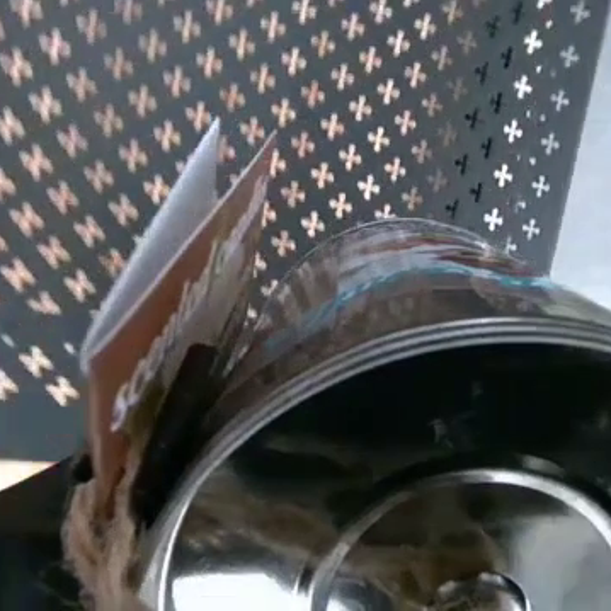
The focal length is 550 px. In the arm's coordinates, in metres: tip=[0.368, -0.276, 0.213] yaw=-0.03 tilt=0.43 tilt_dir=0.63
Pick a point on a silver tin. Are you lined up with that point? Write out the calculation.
Silver tin: pixel (511, 458)
Going straight down, the gripper lands at: (436, 398)
Offset right in the picture ≈ -0.003 m
Offset up in the picture ≈ 0.000 m
Picture right, in the arm's axes = (cos(yaw), sin(yaw)) = (cos(-0.03), sin(-0.03)) = (1.000, -0.030)
Picture up, in the arm's axes = (-sin(yaw), cos(yaw)) = (0.030, 1.000)
Move = offset right * picture right + offset up * picture up = -0.003 * (1.000, -0.030) + 0.000 * (0.030, 1.000) = (-0.003, 0.000) m
Goal = tip + move = (0.368, -0.276) + (-0.003, 0.000) = (0.365, -0.276) m
Length of the move = sqrt((-0.003)^2 + 0.000^2) = 0.003 m
Lined up (within 0.02 m)? 0.003 < 0.02, so yes
